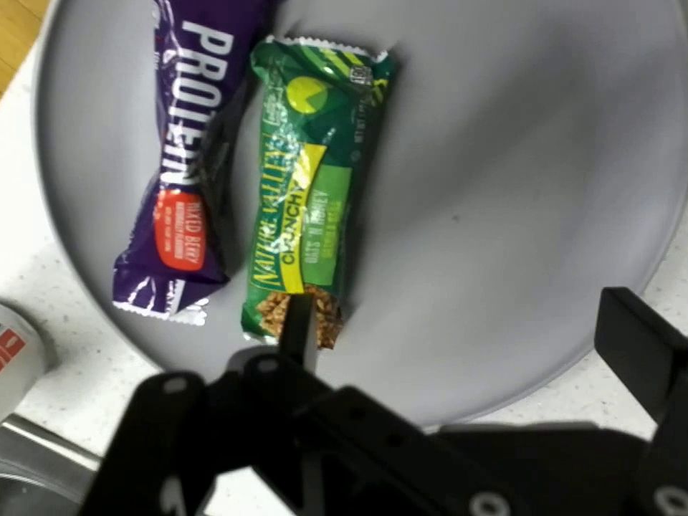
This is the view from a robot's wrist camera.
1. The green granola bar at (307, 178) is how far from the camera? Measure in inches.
Roughly 7.8 in
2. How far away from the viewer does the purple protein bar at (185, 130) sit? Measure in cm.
Roughly 18.7 cm
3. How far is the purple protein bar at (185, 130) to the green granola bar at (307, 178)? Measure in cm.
Roughly 4.6 cm
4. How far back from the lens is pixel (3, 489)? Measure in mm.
Roughly 328 mm
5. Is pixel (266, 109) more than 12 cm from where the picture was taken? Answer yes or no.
Yes
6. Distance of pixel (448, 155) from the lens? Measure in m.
Roughly 0.221 m
